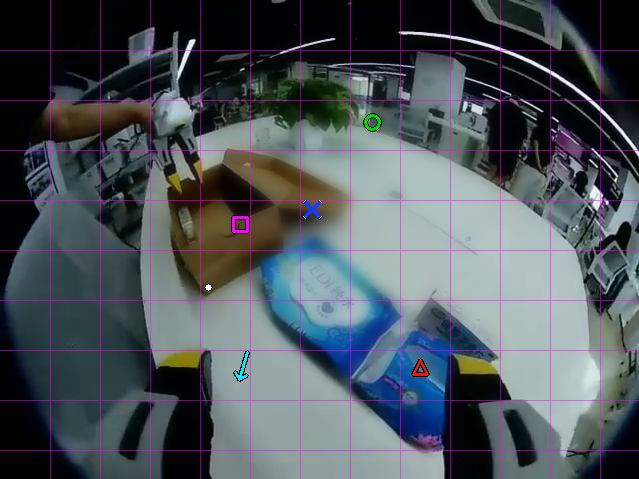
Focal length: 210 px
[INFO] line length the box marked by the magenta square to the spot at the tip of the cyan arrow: 19.9 centimeters
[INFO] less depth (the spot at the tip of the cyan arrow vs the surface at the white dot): the spot at the tip of the cyan arrow
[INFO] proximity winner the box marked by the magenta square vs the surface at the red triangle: the surface at the red triangle
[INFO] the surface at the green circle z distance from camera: 444.0 centimeters
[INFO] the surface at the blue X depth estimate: 33.5 centimeters
